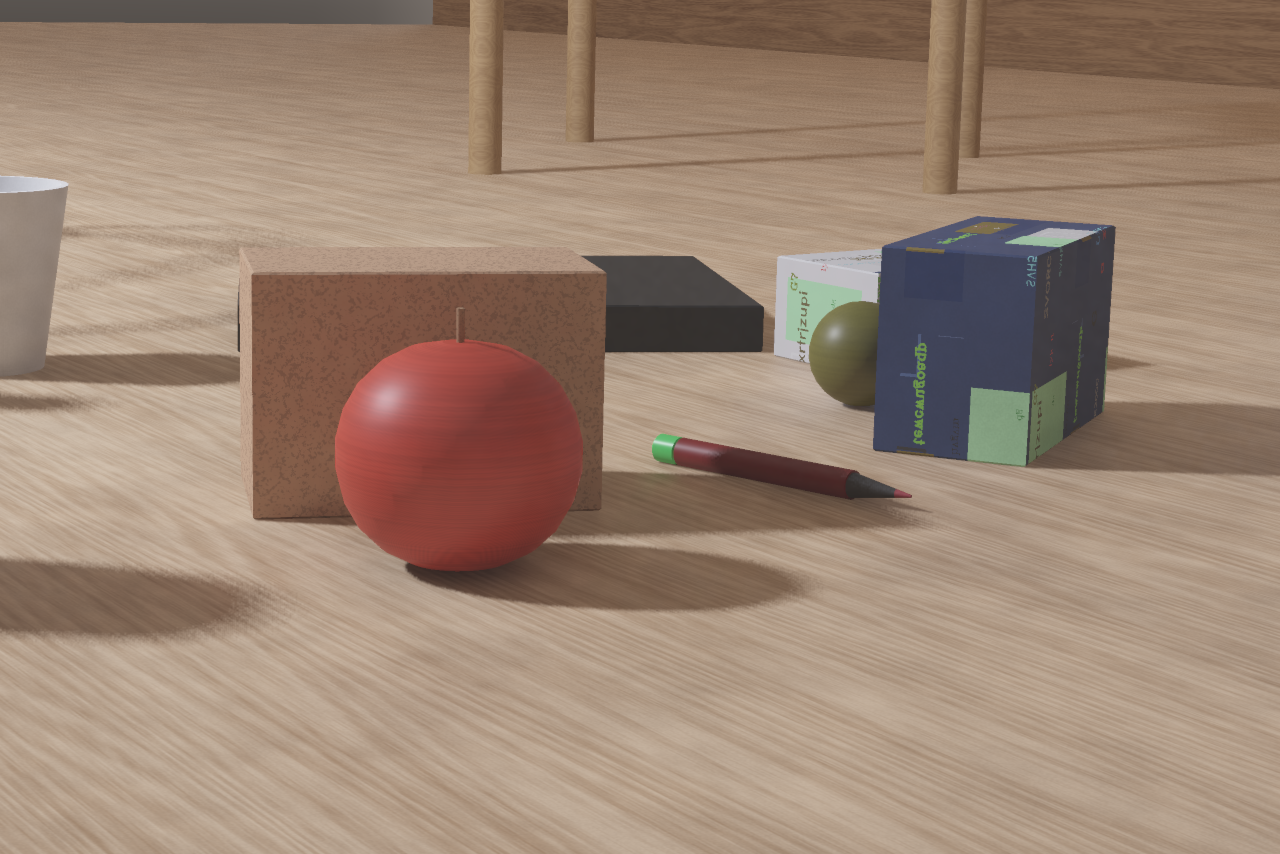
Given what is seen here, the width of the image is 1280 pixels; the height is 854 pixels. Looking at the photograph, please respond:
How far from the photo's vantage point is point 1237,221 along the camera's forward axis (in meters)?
1.770

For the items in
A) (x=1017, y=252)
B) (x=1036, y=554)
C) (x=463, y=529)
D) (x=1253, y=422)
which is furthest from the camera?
(x=1253, y=422)

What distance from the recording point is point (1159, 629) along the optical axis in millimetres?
670

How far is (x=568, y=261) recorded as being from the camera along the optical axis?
80.2 cm

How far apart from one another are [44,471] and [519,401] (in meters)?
0.228

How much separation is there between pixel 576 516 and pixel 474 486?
11.2cm

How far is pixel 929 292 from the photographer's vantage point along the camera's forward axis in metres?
0.885

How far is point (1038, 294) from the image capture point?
2.863ft

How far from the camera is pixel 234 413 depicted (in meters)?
0.945

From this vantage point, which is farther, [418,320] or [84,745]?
[418,320]

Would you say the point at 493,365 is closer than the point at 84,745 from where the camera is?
No

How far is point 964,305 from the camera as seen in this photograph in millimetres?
880

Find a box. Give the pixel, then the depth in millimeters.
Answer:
[992,338], 878 millimeters

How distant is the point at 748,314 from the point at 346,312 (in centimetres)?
38.5

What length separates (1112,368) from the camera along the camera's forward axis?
110.5 cm

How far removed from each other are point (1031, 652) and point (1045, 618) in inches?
1.41

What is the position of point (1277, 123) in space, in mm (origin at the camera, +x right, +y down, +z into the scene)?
(784, -373, 2933)

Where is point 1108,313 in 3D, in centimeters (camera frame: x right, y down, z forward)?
(19.3, -4.7, 98.3)
